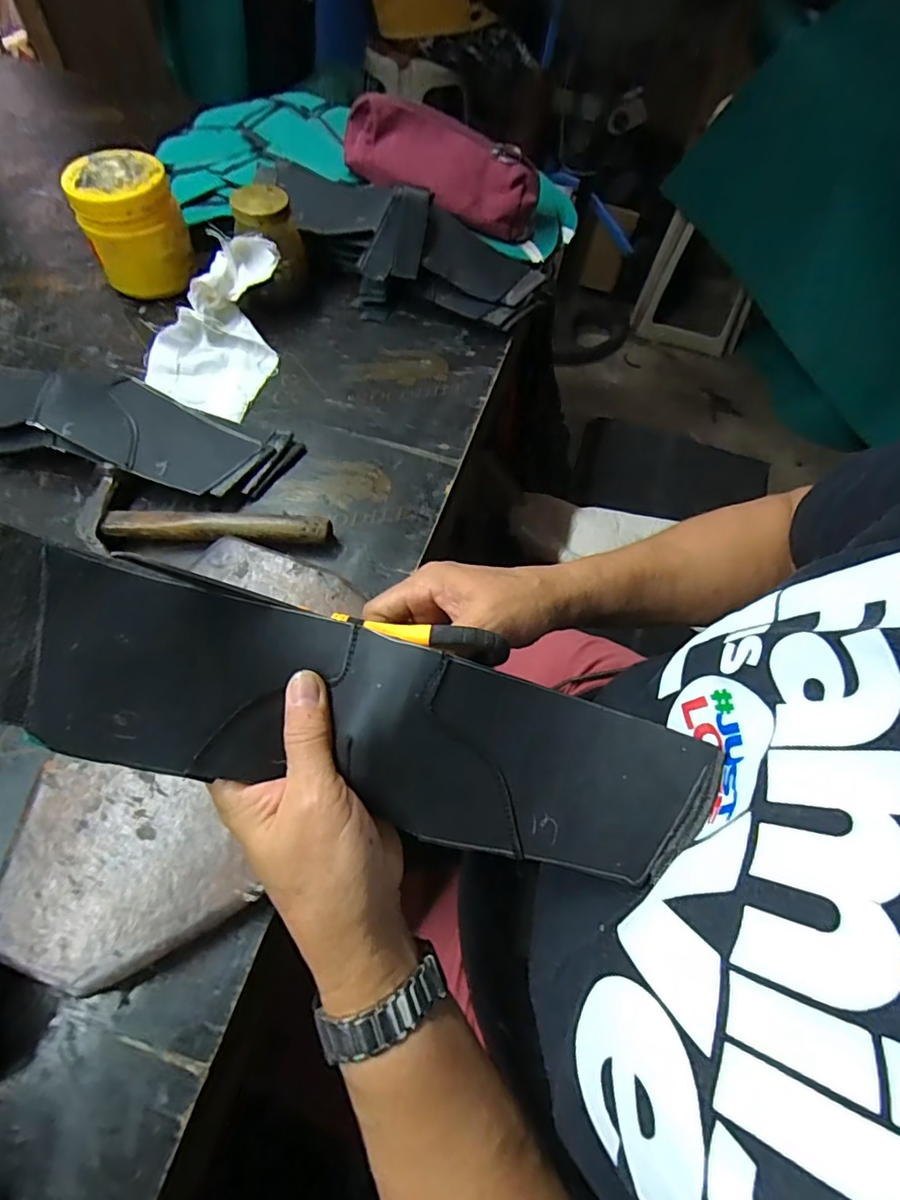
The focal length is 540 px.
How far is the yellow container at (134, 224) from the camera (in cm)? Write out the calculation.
Endpoints: (101, 150), (163, 300)
Actual size ~ 16.5 cm
Apparent size = sqrt((163 - 101)**2 + (300 - 150)**2) = 162 px
Depth = focal length * actual size / apparent size = 540 * 16.5 / 162 = 55.0 cm
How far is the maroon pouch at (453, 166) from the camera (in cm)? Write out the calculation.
Endpoints: (348, 121), (537, 207)
Actual size ~ 23.8 cm
Apparent size = sqrt((537 - 348)**2 + (207 - 121)**2) = 208 px
Depth = focal length * actual size / apparent size = 540 * 23.8 / 208 = 61.8 cm
